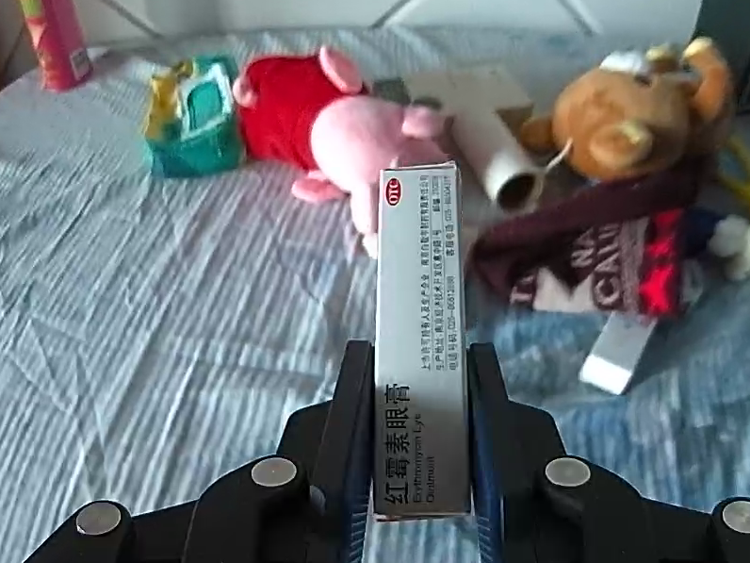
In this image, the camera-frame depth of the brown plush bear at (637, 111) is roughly 16.2 inches.
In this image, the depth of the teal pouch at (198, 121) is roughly 20.5 inches.
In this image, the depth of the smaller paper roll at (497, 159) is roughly 18.3 inches.
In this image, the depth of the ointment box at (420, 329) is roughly 4.2 inches.
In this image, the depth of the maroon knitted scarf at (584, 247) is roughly 16.5 inches.
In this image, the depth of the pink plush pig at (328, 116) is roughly 16.7 inches.
